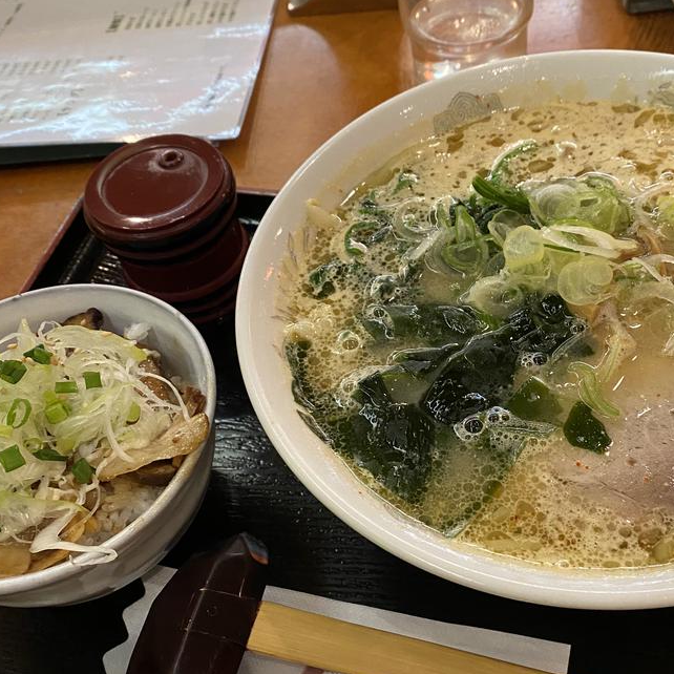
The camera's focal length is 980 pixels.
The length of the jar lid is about 5 cm.
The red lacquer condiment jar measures 5 cm across.
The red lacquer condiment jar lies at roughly 34 cm from the camera.
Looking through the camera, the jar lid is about 35 cm away.
